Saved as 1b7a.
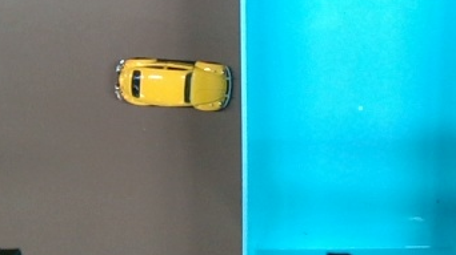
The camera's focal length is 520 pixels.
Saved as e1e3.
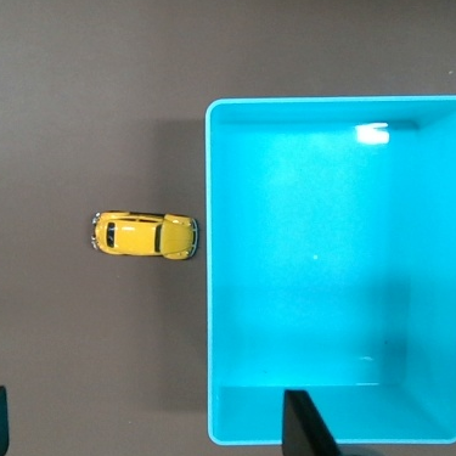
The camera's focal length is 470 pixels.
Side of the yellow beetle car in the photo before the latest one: left.
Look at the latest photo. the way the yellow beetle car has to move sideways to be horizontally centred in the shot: right.
